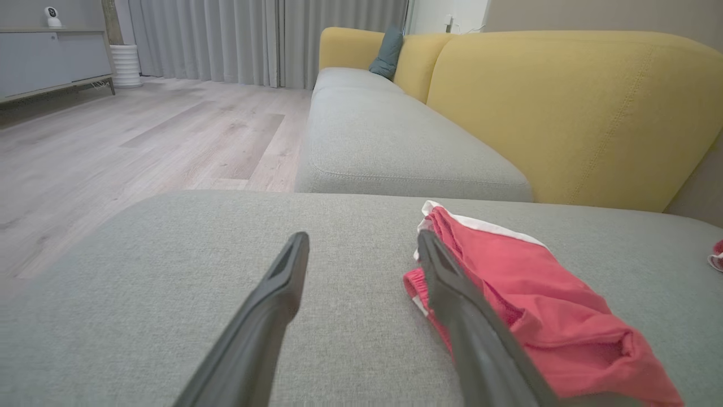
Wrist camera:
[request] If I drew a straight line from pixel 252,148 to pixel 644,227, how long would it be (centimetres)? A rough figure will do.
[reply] 158 cm
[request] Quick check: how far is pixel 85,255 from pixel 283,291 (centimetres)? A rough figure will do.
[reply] 32 cm
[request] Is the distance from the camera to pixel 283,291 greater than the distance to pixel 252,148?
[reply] no
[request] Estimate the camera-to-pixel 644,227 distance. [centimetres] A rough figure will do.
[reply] 42 cm
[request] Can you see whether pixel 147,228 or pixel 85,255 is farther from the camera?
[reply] pixel 147,228
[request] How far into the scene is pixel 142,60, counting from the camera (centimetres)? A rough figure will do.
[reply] 307 cm
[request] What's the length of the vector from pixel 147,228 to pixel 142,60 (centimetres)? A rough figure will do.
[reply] 402 cm
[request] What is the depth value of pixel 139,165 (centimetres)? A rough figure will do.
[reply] 121 cm
